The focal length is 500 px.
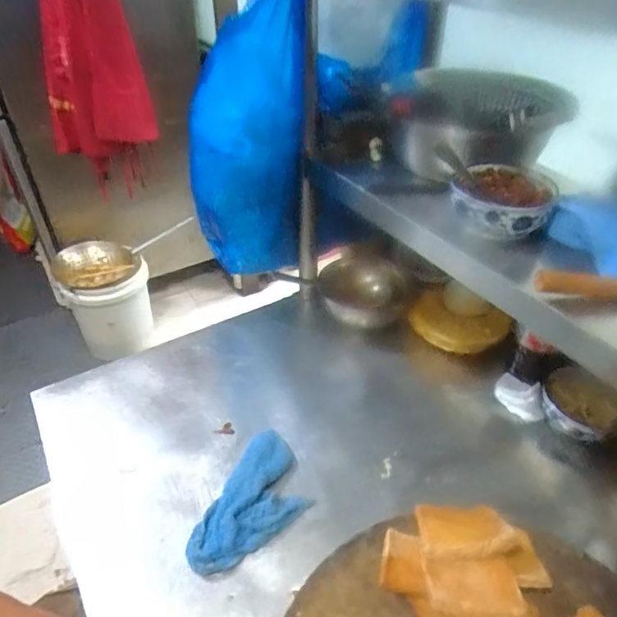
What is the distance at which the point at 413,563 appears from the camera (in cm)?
49.4

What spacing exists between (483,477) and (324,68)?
0.653 metres

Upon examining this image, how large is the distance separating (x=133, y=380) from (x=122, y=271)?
1012mm

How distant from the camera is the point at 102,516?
0.730m

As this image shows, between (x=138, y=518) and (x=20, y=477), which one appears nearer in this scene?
(x=138, y=518)

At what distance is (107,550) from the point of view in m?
0.729

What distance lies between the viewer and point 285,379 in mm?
823

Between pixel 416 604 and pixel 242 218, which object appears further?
pixel 242 218

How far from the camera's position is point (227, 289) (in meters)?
2.191

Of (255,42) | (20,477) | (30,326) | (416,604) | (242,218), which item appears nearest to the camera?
(416,604)

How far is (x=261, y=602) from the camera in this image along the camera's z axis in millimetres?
574

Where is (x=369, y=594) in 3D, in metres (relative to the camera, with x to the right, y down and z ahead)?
(0.062, 0.291, 0.505)

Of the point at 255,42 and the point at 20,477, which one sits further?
the point at 20,477

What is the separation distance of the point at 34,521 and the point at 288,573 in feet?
3.654

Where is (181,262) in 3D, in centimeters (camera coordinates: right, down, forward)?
(-53.0, -19.1, 207.4)

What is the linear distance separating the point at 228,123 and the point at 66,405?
1.675 ft

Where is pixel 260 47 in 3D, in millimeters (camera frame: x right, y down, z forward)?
(-66, -358, 682)

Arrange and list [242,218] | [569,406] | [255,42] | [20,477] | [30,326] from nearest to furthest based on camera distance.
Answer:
[255,42] → [569,406] → [242,218] → [20,477] → [30,326]

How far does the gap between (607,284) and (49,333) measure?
196.9cm

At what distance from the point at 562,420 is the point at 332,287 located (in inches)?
17.92

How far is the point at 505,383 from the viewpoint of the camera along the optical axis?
783mm

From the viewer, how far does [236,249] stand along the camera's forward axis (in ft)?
2.929

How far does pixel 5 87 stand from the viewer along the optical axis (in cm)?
169.1
